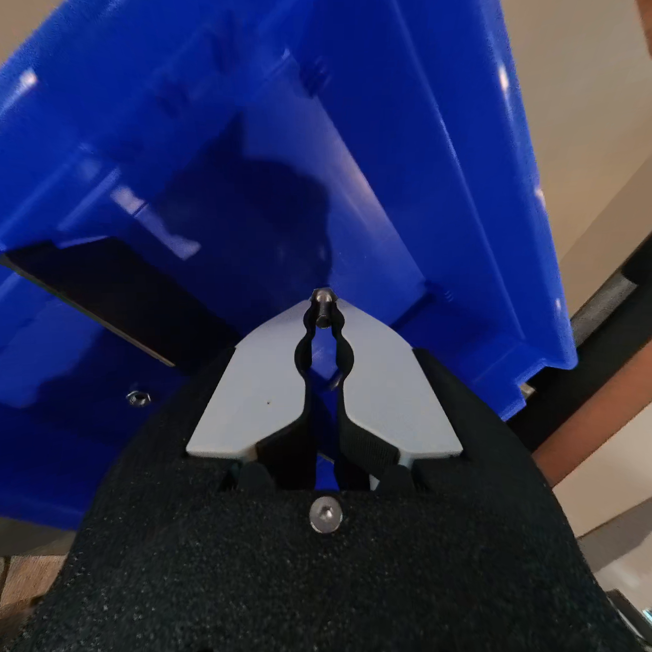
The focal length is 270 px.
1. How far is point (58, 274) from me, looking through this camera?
9.1 centimetres
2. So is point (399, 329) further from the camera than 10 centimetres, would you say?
yes
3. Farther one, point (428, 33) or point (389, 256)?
point (389, 256)
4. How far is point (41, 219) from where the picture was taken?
8.7 centimetres
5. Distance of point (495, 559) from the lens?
4.3 centimetres
